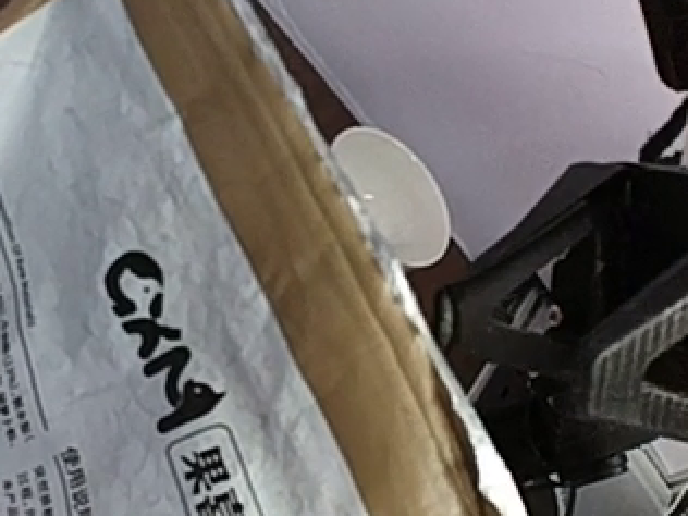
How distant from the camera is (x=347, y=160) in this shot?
21.79 inches

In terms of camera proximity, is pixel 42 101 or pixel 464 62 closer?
pixel 42 101

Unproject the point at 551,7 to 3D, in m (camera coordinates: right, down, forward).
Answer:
(0.187, -0.218, 0.604)

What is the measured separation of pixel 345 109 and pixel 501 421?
310 millimetres

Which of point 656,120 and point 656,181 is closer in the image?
point 656,181

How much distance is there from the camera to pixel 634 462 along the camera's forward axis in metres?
0.706

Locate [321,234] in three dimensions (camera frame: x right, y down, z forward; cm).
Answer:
(-0.4, -0.4, 13.3)

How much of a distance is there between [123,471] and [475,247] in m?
0.627

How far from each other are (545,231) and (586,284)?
0.094 feet

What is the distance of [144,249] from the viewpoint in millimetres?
148

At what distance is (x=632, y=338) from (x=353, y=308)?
0.055 metres

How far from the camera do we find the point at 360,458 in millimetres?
130

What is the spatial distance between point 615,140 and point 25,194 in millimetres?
573

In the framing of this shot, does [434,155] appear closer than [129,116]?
No

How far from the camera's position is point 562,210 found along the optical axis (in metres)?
0.187

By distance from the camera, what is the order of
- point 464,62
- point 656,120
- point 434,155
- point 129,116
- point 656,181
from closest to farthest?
point 129,116, point 656,181, point 656,120, point 464,62, point 434,155

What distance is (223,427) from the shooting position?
0.137m

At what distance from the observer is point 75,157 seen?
0.519ft

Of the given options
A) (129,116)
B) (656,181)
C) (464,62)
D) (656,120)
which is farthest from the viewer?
(464,62)

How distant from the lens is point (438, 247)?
555 millimetres

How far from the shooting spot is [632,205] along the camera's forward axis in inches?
7.92

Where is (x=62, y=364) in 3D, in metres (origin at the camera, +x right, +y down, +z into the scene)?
(-0.062, 0.024, 0.152)

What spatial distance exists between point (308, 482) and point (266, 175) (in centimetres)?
5.8
